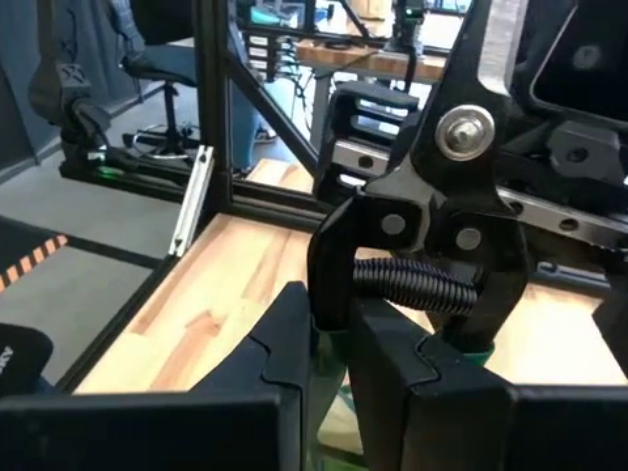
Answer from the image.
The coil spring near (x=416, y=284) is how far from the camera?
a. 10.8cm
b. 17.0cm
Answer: a.
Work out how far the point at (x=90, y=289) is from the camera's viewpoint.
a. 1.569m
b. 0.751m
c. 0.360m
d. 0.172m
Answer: a.
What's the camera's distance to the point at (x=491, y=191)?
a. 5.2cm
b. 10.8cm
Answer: b.
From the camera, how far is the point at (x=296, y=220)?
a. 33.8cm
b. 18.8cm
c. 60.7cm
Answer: c.
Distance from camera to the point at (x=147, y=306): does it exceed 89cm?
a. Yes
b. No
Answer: b.
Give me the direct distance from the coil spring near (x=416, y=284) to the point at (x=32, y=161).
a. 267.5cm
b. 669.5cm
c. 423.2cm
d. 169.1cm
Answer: a.
